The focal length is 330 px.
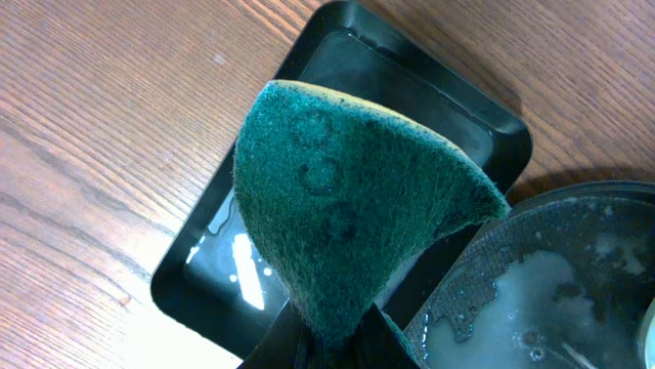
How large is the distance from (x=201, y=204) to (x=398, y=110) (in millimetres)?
173

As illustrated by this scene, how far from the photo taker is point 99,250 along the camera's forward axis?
289 mm

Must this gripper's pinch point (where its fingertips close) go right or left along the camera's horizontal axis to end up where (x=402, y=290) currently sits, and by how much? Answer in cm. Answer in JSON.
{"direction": "right", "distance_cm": 6.4}

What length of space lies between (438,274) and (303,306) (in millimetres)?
223

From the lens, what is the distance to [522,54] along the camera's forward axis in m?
0.273

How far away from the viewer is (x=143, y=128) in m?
0.277

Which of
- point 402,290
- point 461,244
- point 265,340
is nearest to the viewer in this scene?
point 265,340

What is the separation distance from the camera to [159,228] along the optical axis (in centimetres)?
28.7

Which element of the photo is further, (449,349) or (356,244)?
(449,349)

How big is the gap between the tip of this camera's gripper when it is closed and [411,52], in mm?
208

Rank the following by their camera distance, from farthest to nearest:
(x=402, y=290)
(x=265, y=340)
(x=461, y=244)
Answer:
(x=402, y=290)
(x=461, y=244)
(x=265, y=340)

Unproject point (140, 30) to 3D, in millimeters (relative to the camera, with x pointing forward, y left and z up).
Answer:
(268, 154, 126)

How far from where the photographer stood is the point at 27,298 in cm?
29.4

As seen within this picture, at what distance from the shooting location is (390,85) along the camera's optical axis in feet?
0.895

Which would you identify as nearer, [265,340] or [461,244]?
[265,340]

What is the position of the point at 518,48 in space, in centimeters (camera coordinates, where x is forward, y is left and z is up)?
(27.2, -15.6, 11.3)

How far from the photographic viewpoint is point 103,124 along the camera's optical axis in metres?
0.276

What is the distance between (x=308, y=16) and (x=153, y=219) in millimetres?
215

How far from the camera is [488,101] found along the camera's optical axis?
240mm

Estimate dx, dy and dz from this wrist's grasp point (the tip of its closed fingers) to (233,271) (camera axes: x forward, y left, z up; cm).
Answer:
(19.6, 8.4, -4.1)

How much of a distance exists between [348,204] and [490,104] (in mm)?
217

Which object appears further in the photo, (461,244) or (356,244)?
(461,244)

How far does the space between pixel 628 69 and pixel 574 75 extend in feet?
0.147

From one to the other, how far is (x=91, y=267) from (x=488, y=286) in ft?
1.156

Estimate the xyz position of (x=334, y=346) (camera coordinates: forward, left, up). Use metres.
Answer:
(0.070, -0.001, -0.034)

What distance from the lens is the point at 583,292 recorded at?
29.4cm

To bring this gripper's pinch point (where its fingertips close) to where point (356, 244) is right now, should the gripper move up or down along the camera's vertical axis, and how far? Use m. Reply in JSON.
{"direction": "up", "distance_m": 0.022}
